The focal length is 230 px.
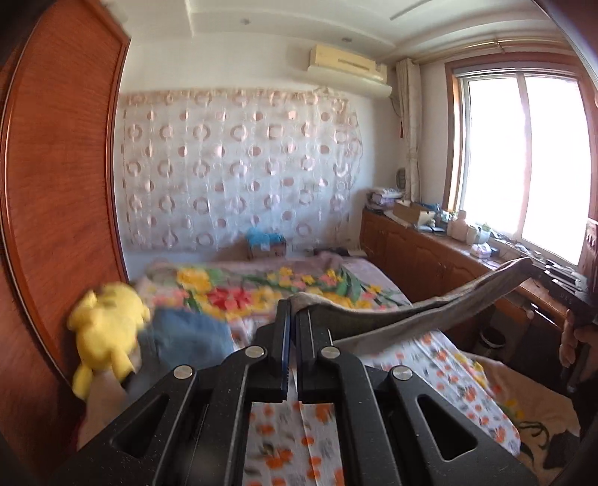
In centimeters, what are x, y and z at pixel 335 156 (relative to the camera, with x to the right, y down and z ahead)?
(38.0, -90.3, 202.2)

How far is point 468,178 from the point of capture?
58.93 inches

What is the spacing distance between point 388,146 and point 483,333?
6.499 ft

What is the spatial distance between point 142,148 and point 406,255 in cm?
240.6

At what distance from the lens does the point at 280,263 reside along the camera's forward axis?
1.437 metres

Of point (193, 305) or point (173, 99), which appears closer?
point (193, 305)

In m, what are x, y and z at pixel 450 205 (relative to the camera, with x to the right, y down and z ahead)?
(1.363, -0.407, 1.653)

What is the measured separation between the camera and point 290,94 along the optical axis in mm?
1728

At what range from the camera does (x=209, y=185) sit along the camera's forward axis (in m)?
1.823

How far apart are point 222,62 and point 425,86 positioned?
1958mm

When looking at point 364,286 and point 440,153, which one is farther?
point 440,153

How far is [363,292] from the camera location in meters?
1.206

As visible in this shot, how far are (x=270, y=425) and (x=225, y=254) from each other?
1.891 metres

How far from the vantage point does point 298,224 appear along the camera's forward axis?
217.1 cm

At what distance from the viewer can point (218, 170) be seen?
180.4 centimetres

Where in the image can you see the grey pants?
(404, 318)

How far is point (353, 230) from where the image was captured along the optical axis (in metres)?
2.331

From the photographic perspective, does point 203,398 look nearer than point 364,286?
Yes
